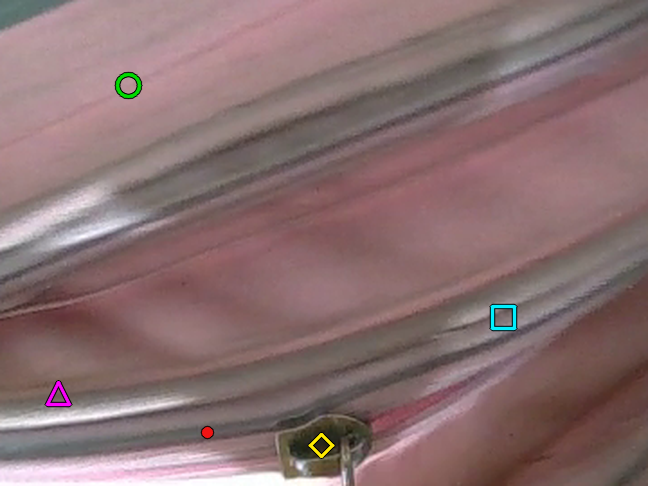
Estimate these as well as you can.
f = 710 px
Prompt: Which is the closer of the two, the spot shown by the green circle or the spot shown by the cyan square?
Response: the spot shown by the cyan square

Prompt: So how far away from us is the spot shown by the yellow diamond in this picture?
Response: 9.6 cm

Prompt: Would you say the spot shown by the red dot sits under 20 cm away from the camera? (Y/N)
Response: Y

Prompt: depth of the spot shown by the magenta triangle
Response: 9.9 cm

